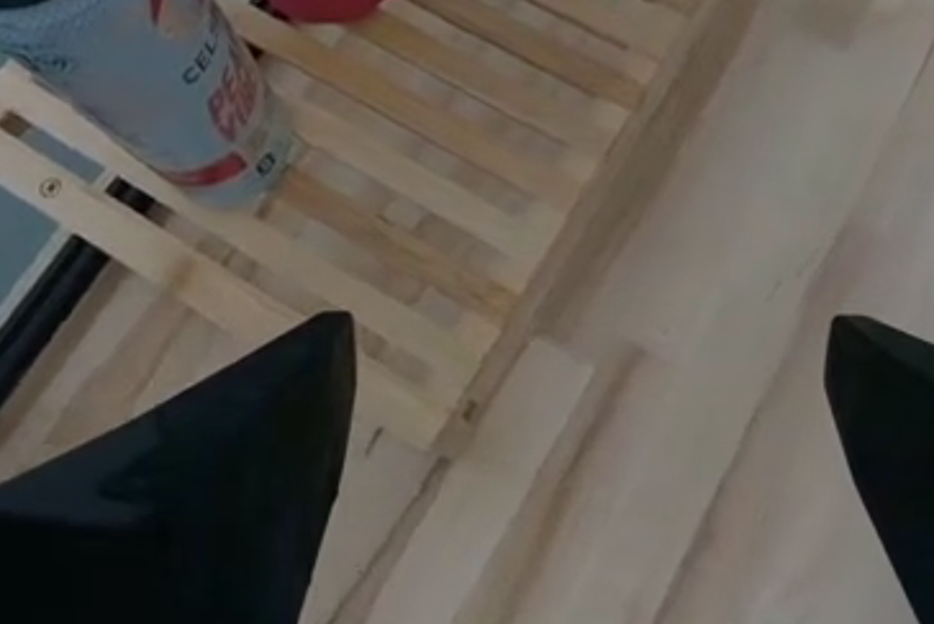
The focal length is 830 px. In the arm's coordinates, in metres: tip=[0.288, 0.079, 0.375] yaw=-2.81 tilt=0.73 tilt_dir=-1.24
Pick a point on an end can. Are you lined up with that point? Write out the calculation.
End can: at (91, 3)
Spot straight below the gripper: (548, 502)
Gap right in the image ≈ -0.123 m
Gap up in the image ≈ 0.107 m
Image right, in the arm's axes = (cos(yaw), sin(yaw)) = (cos(-2.81), sin(-2.81)) = (-0.946, -0.326)
Image up, in the arm's axes = (-sin(yaw), cos(yaw)) = (0.326, -0.946)
Move = gap right × image right + gap up × image up = -0.123 × (-0.946, -0.326) + 0.107 × (0.326, -0.946) = (0.151, -0.061) m
Goal = tip + move = (0.288, 0.079) + (0.151, -0.061) = (0.439, 0.018) m
Length of the move = √(0.151² + (-0.061)²) = 0.163 m
Lined up (within 0.02 m)? 0.163 ≥ 0.02, so no
